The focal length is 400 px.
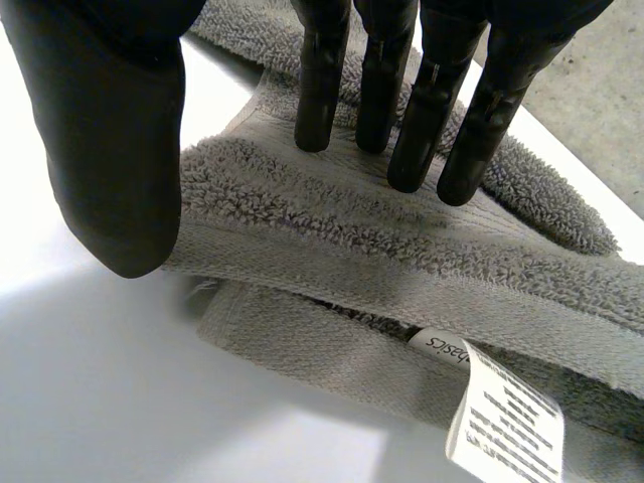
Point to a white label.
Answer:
(503,414)

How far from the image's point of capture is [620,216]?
1.611 feet

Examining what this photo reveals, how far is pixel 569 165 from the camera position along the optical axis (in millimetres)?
515

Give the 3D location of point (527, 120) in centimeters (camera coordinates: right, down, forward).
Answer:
(29.2, -16.5, 54.9)

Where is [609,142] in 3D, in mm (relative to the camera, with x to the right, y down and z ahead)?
(391, -129, 527)

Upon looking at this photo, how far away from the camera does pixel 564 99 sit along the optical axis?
0.547 meters

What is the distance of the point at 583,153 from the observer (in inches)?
21.58

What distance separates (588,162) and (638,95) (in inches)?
3.74

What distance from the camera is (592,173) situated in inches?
21.25

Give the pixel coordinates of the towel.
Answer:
(403,263)

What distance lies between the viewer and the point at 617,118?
1.691ft

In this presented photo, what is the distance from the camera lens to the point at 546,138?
0.540 meters

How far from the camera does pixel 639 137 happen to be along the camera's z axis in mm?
506
